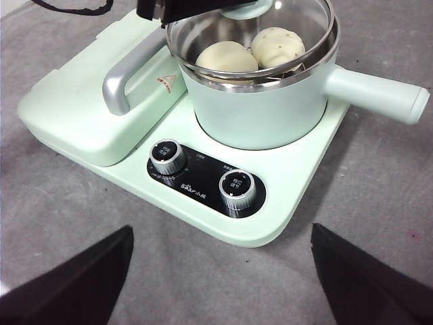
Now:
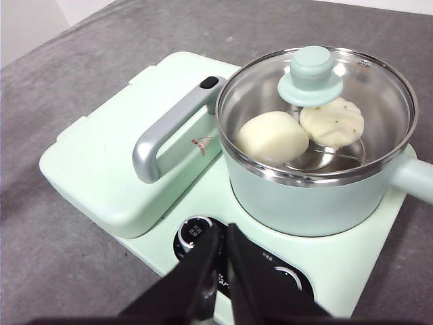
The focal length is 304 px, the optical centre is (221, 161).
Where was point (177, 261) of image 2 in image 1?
[151, 179]
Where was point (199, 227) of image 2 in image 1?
[167, 148]
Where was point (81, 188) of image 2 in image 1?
[58, 126]
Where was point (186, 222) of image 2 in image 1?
[156, 145]
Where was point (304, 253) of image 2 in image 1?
[259, 162]
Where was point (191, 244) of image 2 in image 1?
[162, 161]
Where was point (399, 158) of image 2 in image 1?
[327, 67]
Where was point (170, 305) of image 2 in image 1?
on the gripper
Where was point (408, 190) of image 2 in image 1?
[338, 95]
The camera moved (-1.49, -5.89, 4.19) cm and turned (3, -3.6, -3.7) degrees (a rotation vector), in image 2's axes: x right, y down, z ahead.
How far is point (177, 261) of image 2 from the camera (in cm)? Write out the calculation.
Same point in image 1: (151, 179)
Lens distortion: small
Corrected for the turn = (151, 179) rotated by (-3, 3.6, 3.7) degrees = (169, 191)
Parallax in y = 191 - 261 = -70 px
Pixels from centre = 191 - 161 = 30 px
Depth = (focal length * move down - pixels from centre * move ahead) / parallax = (304 * (-5.89) - 30 * 4.19) / (-70) = (-1790.56 - 125.7) / (-70) = -1916.26 / (-70) = 27.4 cm
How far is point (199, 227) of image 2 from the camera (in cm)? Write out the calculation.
Same point in image 1: (167, 148)
Lens distortion: small
Corrected for the turn = (167, 148) rotated by (-3, 3.6, 3.7) degrees = (187, 161)
Parallax in y = 161 - 227 = -66 px
Pixels from centre = 161 - 161 = 0 px
Depth = (focal length * move down - pixels from centre * move ahead) / parallax = (304 * (-5.89) - 0 * 4.19) / (-66) = (-1790.56 - 0) / (-66) = -1790.56 / (-66) = 27.1 cm
